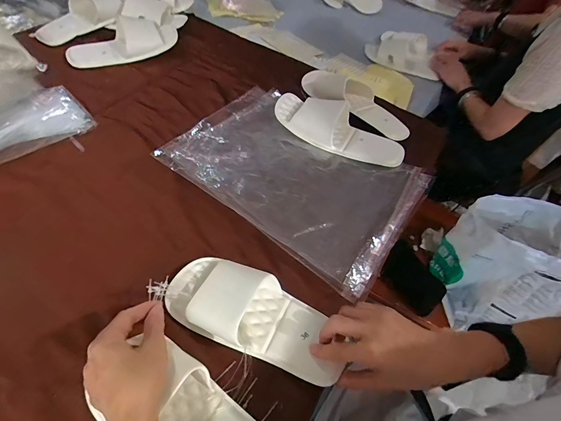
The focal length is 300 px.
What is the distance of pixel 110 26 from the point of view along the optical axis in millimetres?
753

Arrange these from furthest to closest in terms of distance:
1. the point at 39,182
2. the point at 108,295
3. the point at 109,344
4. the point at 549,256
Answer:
1. the point at 549,256
2. the point at 39,182
3. the point at 108,295
4. the point at 109,344

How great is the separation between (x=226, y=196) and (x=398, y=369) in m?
0.329

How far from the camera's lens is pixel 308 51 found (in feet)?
3.321

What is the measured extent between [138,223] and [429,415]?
0.516 meters

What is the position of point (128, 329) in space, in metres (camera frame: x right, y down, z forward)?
(-0.155, 0.121, 0.304)

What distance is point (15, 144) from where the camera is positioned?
20.53 inches

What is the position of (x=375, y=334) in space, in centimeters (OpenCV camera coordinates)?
(9.6, 12.5, 30.2)

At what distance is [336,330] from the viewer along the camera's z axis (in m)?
0.331

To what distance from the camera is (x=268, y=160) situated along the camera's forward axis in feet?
1.771

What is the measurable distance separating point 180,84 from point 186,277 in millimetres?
491

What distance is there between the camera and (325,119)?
0.588 meters

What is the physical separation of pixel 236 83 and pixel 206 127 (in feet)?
0.704

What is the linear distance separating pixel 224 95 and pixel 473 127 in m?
0.654

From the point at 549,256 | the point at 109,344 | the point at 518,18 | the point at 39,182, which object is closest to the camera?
the point at 109,344

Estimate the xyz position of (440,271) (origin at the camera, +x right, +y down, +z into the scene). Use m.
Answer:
(0.432, 0.163, 0.807)

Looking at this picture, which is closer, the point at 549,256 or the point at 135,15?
the point at 549,256

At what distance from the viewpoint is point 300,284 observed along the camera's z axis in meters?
0.422

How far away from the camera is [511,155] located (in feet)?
2.900

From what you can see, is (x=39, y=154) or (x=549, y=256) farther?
(x=549, y=256)

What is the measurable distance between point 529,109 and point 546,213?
9.81 inches

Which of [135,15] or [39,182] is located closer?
[39,182]

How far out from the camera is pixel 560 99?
67.1 cm
